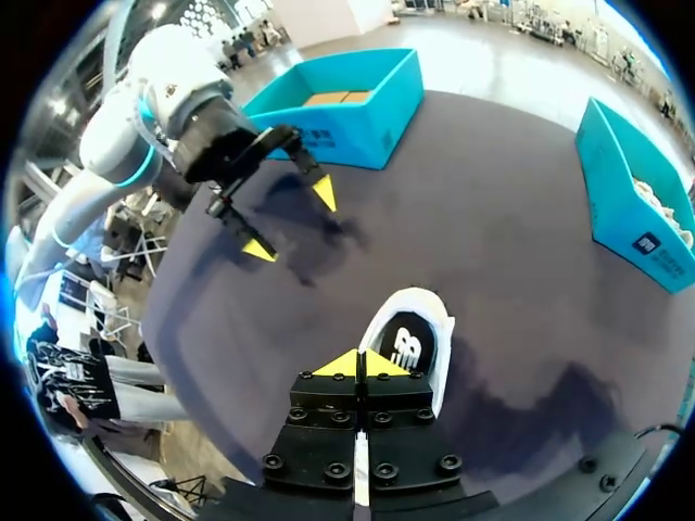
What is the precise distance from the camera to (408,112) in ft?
1.295

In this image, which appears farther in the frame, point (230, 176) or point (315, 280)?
point (315, 280)

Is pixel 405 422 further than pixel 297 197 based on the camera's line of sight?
No

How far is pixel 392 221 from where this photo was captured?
0.345 m

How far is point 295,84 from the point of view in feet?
1.606

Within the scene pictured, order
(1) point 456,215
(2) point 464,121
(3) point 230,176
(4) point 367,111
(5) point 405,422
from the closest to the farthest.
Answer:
(5) point 405,422, (3) point 230,176, (4) point 367,111, (1) point 456,215, (2) point 464,121

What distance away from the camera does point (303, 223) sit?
1.280ft

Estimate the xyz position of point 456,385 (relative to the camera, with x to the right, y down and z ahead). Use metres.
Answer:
(0.119, 0.151, 0.245)

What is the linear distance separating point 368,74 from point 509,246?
1.739 feet

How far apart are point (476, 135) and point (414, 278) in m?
0.328

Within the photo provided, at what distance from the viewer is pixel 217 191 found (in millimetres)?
212

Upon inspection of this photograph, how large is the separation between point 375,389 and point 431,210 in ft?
1.011

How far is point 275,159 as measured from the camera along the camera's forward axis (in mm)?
488

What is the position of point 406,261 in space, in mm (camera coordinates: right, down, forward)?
(62, -8, 319)

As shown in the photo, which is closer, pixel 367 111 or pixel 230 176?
pixel 230 176

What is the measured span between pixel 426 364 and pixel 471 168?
32.7 centimetres

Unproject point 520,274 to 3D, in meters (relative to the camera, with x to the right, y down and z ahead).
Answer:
(0.222, 0.010, 0.267)

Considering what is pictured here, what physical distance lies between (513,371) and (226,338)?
467 millimetres

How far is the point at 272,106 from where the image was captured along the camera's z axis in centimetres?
47.3

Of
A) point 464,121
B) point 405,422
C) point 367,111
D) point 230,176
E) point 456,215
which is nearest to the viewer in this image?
point 405,422

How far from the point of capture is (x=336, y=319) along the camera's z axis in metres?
0.316

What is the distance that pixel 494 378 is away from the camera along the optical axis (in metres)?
0.233

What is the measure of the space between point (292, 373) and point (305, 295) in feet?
0.402
